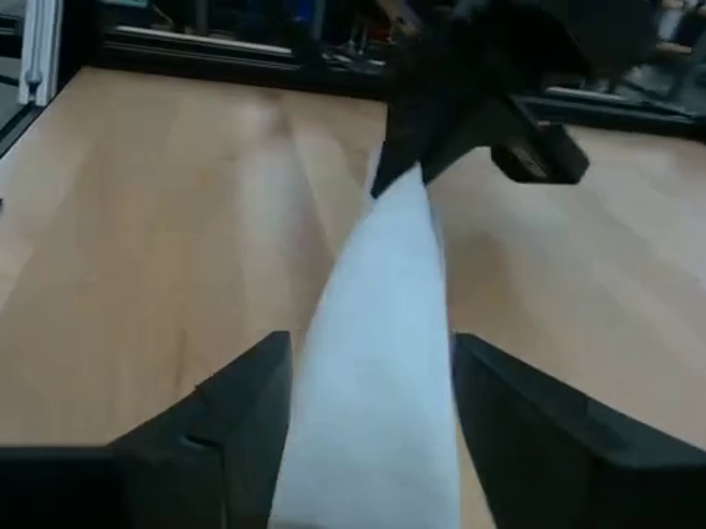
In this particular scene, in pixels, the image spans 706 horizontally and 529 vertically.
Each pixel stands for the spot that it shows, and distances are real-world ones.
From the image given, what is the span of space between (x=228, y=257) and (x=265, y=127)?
0.608 ft

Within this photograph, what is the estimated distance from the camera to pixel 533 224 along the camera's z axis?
1.078ft

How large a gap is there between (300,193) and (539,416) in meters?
0.249

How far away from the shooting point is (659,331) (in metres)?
0.254

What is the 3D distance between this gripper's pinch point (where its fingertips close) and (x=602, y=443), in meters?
0.055

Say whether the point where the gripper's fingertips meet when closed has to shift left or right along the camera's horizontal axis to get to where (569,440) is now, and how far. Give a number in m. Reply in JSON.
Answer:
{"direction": "right", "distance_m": 0.023}

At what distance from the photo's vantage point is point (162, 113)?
36.6 centimetres

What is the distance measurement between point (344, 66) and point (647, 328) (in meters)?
0.349

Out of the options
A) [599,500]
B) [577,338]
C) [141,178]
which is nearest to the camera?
[599,500]

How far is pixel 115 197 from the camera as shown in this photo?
0.841ft

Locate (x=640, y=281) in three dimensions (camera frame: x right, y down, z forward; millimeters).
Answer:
(173, 10, 295)

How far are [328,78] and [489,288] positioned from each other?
305mm

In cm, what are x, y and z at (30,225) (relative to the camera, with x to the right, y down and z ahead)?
(-15.7, -1.9, 22.3)

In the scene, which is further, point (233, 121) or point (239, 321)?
point (233, 121)

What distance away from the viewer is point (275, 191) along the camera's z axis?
0.971ft

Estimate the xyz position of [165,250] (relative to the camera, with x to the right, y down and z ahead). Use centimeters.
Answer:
(-9.1, -0.7, 22.8)

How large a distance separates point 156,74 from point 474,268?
353 millimetres

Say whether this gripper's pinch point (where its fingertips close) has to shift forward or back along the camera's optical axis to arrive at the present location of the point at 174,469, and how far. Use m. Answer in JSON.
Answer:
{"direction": "back", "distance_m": 0.067}

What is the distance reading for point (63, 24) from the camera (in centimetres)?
36.2

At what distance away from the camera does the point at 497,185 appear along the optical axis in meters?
0.372

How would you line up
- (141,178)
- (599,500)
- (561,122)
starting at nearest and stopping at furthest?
(599,500) → (141,178) → (561,122)

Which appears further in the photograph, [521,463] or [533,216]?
[533,216]

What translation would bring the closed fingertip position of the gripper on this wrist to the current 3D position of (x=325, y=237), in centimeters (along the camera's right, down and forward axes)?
(-2.1, -3.4, 15.6)

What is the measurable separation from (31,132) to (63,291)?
6.70 inches

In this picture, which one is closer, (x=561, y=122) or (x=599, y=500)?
(x=599, y=500)

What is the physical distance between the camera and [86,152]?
0.957 ft

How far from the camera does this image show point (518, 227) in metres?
0.322
